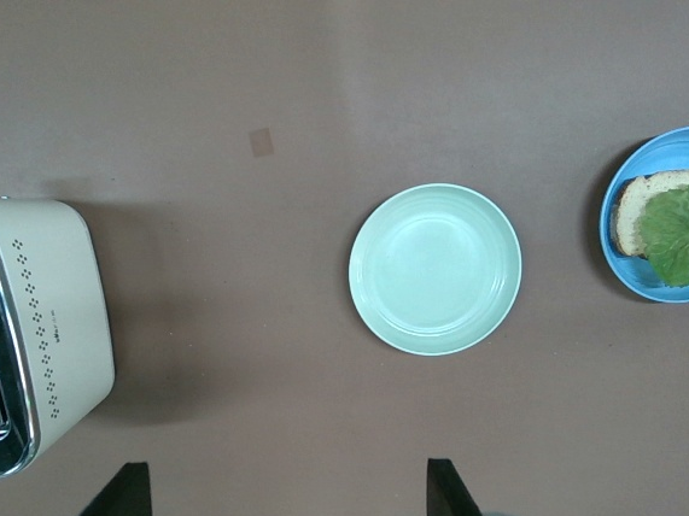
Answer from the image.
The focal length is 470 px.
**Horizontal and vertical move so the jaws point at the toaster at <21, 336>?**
24.6 cm to the left, 0.6 cm up

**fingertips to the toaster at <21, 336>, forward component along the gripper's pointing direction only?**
23.2 cm

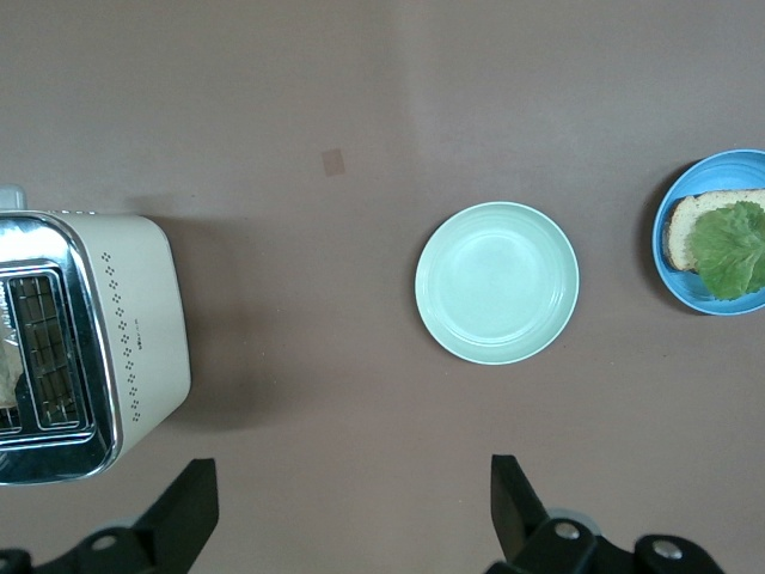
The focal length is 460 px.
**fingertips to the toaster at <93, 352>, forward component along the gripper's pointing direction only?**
24.4 cm

